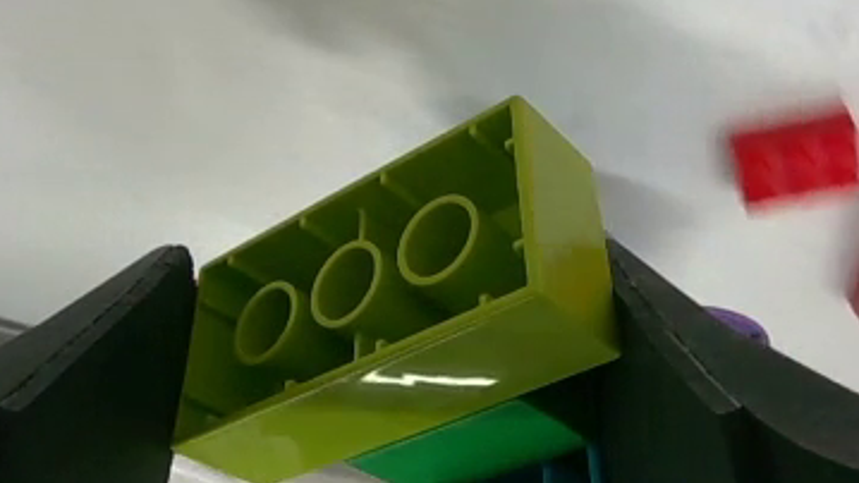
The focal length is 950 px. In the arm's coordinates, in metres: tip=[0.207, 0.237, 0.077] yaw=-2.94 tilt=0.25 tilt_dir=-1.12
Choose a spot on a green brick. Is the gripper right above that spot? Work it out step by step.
Green brick: at (436, 290)
Where the gripper would land: (390, 262)
Offset right in the picture ≈ 0.009 m
Offset up in the picture ≈ 0.017 m, after correcting for the viewing angle (in raw pixels, the point is below the landing spot)
Picture right, in the arm's axes = (cos(yaw), sin(yaw)) = (cos(-2.94), sin(-2.94)) = (-0.980, -0.200)
Picture up, in the arm's axes = (-sin(yaw), cos(yaw)) = (0.200, -0.980)
Move = offset right × picture right + offset up × picture up = 0.009 × (-0.980, -0.200) + 0.017 × (0.200, -0.980) = (-0.005, -0.018) m
New position = tip + move = (0.207, 0.237) + (-0.005, -0.018) = (0.202, 0.219) m
Distance to move = √((-0.005)² + (-0.018)²) = 0.019 m
Lined up (within 0.02 m)? 0.019 < 0.02, so yes
